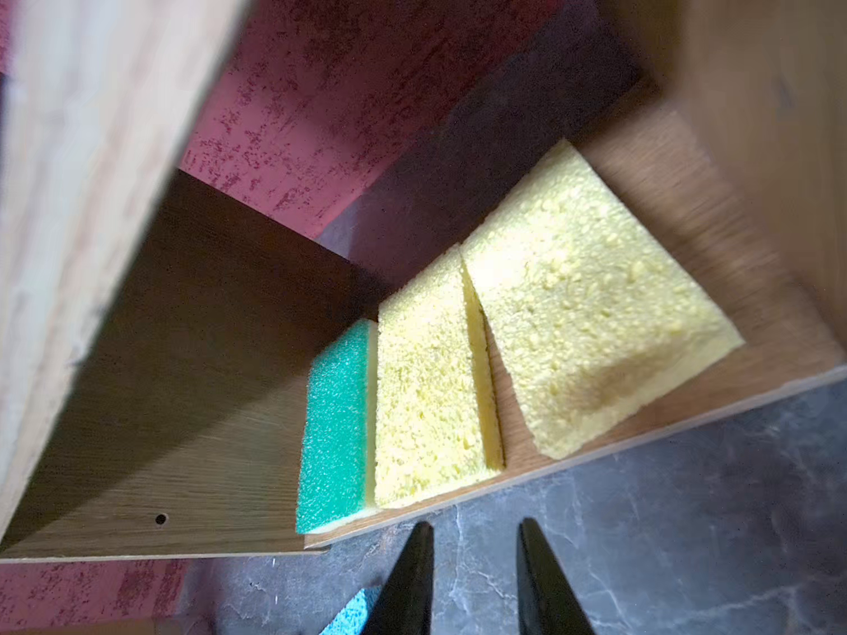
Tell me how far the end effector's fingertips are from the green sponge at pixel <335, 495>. 14.9 cm
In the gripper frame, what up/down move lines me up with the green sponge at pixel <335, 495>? down by 9.1 cm
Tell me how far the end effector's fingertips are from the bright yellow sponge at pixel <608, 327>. 8.5 cm
